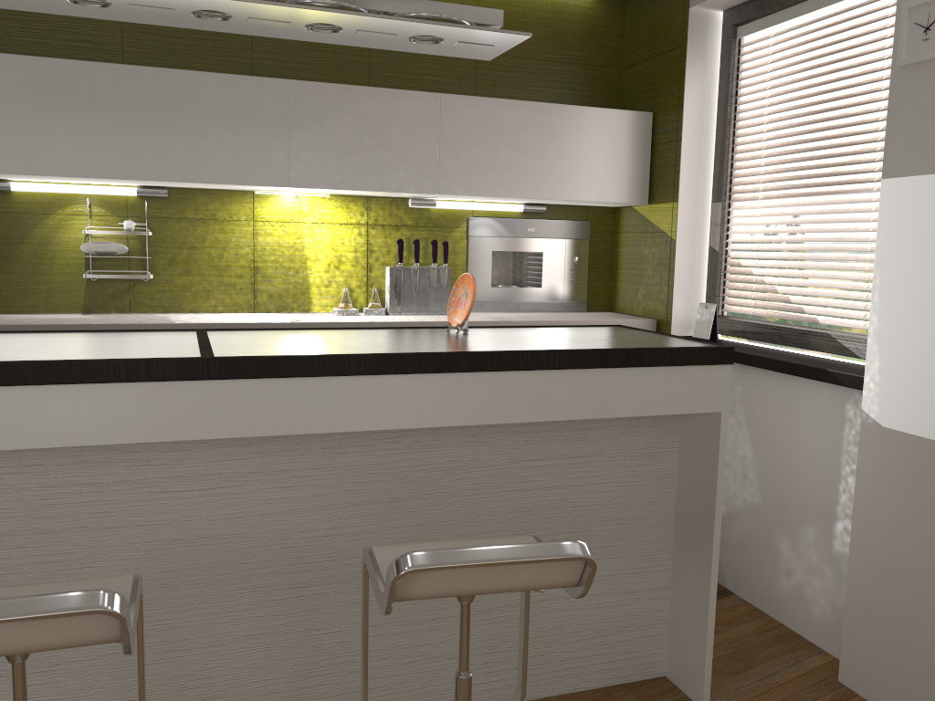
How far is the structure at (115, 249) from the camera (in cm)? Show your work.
Edge pixels: (89, 198), (89, 279)
True size ≈ 34.0 cm
Apparent size = 279 - 198 = 81 px
Focal length ≈ 810 px
Depth = focal length × true size / apparent size = 810 × 34.0 / 81 = 340.0 cm
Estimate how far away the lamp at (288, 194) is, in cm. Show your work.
Edge pixels: (254, 192), (331, 196)
True size ≈ 34.9 cm
Apparent size = √((331 - 254)² + (196 - 192)²) = 77 px
Depth = focal length × true size / apparent size = 810 × 34.9 / 77 = 367.1 cm
